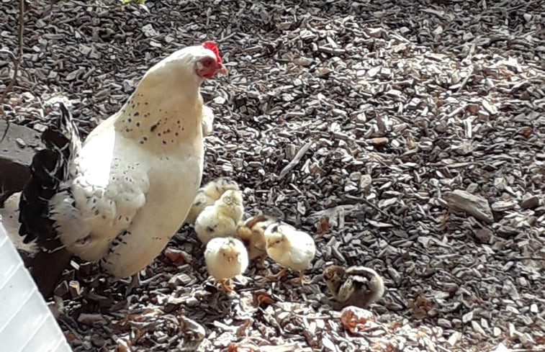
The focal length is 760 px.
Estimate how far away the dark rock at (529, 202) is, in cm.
304.5
